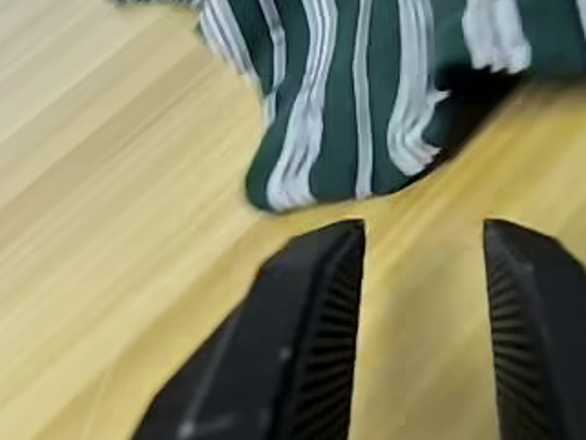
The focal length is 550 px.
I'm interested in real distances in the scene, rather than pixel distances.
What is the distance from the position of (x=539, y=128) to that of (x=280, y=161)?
82mm

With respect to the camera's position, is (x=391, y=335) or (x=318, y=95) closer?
(x=391, y=335)

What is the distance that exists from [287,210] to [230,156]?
4.4 centimetres

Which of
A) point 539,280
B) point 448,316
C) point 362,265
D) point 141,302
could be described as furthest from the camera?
point 141,302

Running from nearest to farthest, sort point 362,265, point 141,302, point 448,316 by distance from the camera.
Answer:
point 362,265, point 448,316, point 141,302

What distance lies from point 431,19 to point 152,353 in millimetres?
125

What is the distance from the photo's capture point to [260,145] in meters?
0.195

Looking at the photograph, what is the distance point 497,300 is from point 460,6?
0.088 m

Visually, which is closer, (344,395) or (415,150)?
(344,395)

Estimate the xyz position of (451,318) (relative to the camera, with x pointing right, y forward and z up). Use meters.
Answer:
(0.036, 0.125, -0.023)

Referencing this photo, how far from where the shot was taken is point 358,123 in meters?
0.168

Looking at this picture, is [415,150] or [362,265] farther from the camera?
[415,150]

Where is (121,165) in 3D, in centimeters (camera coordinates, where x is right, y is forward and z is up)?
(-6.8, 24.4, 2.3)

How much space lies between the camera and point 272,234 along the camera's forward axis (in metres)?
0.171

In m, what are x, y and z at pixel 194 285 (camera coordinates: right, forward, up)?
(-0.028, 0.177, -0.019)

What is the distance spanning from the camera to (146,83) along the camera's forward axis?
28.3 centimetres

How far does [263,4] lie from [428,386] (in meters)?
0.159

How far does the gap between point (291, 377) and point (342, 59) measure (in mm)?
143

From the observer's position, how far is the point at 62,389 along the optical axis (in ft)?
0.592

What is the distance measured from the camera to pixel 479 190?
14.1cm

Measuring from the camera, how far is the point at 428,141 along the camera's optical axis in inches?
5.87

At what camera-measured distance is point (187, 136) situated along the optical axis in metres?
0.232

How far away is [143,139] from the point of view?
0.249 meters
